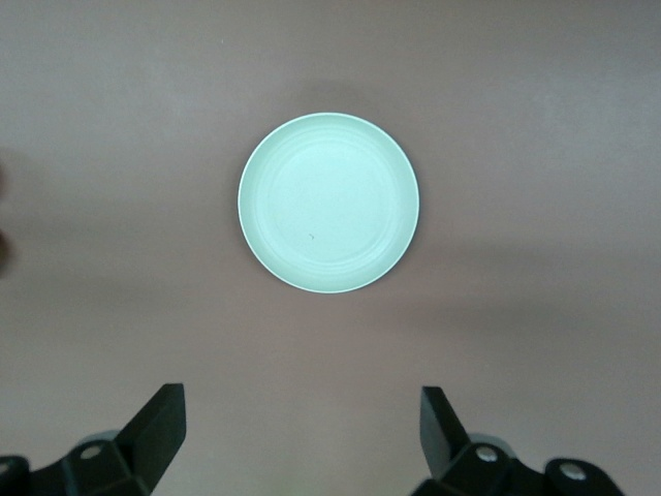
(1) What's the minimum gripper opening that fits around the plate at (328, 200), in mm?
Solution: 224 millimetres
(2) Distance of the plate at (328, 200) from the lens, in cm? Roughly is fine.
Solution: 52 centimetres
